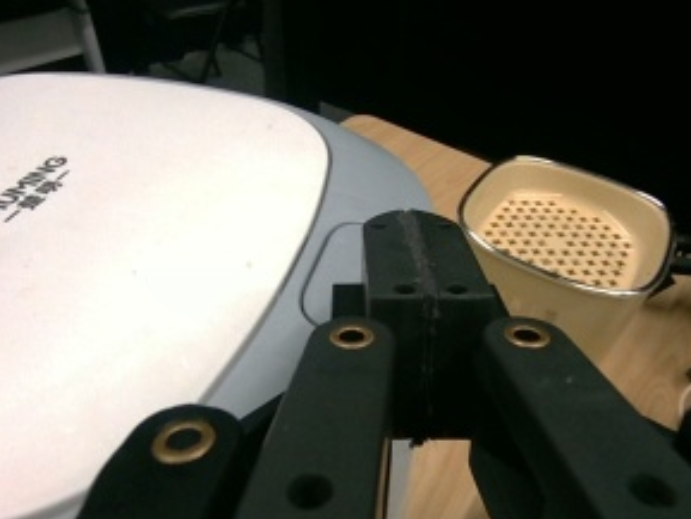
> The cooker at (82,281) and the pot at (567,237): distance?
Approximately 35.3 cm.
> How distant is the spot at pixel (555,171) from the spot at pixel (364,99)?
Approximately 118.2 cm.
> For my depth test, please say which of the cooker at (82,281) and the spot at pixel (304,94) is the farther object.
The spot at pixel (304,94).
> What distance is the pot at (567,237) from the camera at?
Approximately 39.0 cm.
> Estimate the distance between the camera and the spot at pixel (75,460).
Approximately 9.4 cm.
